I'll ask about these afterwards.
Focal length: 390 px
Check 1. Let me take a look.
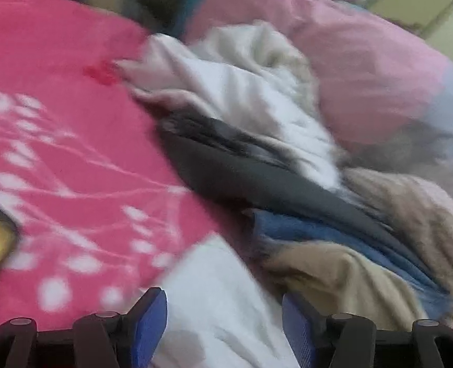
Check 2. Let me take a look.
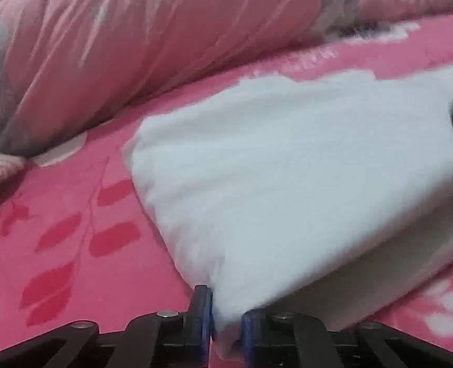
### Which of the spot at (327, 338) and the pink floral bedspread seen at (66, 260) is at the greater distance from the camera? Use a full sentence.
Between the spot at (327, 338) and the pink floral bedspread seen at (66, 260), the one lying at greater depth is the pink floral bedspread seen at (66, 260).

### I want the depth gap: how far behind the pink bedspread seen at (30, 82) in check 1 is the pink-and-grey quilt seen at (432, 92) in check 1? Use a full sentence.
Compared with the pink bedspread seen at (30, 82) in check 1, the pink-and-grey quilt seen at (432, 92) in check 1 is farther from the lens by 22.2 centimetres.

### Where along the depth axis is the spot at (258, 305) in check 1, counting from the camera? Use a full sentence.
Relative to the camera, the spot at (258, 305) in check 1 sits at a depth of 25.1 centimetres.

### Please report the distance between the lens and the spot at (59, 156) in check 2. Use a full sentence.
The spot at (59, 156) in check 2 appears at a camera distance of 56.4 centimetres.

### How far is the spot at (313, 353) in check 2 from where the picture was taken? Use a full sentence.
From the lens, the spot at (313, 353) in check 2 is about 7.8 centimetres away.

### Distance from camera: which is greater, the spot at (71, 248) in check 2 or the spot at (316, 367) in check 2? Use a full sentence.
Of the spot at (71, 248) in check 2 and the spot at (316, 367) in check 2, the more distant from the viewpoint is the spot at (71, 248) in check 2.

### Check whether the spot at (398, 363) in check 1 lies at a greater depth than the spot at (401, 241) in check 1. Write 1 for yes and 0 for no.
0

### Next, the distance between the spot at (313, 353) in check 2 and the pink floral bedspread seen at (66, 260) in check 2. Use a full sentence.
The distance separating the spot at (313, 353) in check 2 and the pink floral bedspread seen at (66, 260) in check 2 is roughly 26.0 centimetres.

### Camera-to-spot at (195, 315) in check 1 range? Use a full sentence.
The photo places the spot at (195, 315) in check 1 at a depth of 19.6 centimetres.

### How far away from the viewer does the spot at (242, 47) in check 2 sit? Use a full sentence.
The camera sees the spot at (242, 47) in check 2 at a depth of 62.5 centimetres.

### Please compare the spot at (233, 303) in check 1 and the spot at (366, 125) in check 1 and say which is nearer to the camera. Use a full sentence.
Comparing how far the spot at (233, 303) in check 1 and the spot at (366, 125) in check 1 are from the camera, the nearer is the spot at (233, 303) in check 1.

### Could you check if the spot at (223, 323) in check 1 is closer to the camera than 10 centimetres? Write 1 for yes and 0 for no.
0

